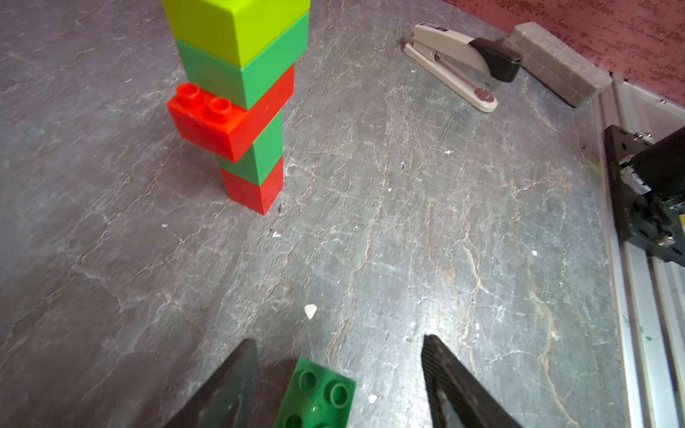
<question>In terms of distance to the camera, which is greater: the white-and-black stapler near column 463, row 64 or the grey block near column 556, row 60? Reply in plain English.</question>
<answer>Out of the white-and-black stapler near column 463, row 64 and the grey block near column 556, row 60, the one further from the camera is the grey block.</answer>
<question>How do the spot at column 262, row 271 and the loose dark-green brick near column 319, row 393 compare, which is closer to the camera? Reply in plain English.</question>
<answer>Of the spot at column 262, row 271 and the loose dark-green brick near column 319, row 393, the one in front from the camera's view is the loose dark-green brick near column 319, row 393.</answer>
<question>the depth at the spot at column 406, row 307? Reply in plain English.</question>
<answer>The range from the camera to the spot at column 406, row 307 is 182 millimetres.</answer>
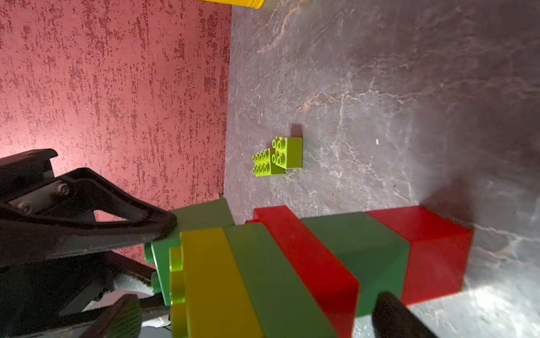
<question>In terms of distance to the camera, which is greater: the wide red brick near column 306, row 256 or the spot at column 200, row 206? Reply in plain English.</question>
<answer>Out of the wide red brick near column 306, row 256 and the spot at column 200, row 206, the one further from the camera is the spot at column 200, row 206.</answer>
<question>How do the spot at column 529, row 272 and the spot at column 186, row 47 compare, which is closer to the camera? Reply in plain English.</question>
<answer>Of the spot at column 529, row 272 and the spot at column 186, row 47, the one in front from the camera's view is the spot at column 529, row 272.</answer>
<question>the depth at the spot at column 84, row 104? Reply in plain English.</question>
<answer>The range from the camera to the spot at column 84, row 104 is 613 millimetres.</answer>
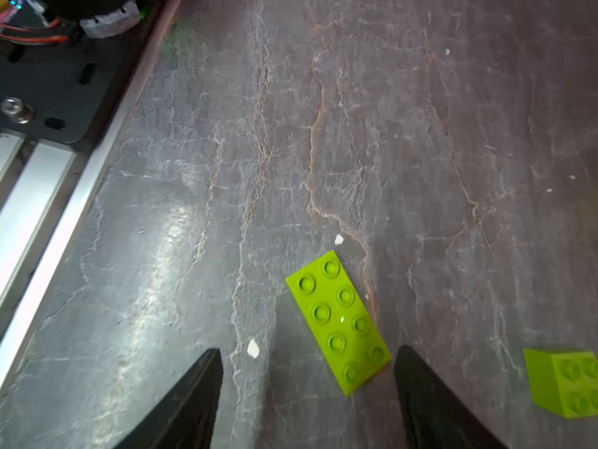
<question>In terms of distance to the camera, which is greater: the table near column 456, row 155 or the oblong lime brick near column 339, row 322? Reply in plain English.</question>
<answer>Out of the table near column 456, row 155 and the oblong lime brick near column 339, row 322, the one further from the camera is the table.</answer>
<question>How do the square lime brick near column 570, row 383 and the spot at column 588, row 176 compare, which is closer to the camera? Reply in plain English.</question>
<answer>Of the square lime brick near column 570, row 383 and the spot at column 588, row 176, the one in front from the camera's view is the square lime brick near column 570, row 383.</answer>
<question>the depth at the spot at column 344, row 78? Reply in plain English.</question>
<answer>The range from the camera to the spot at column 344, row 78 is 196 millimetres.</answer>
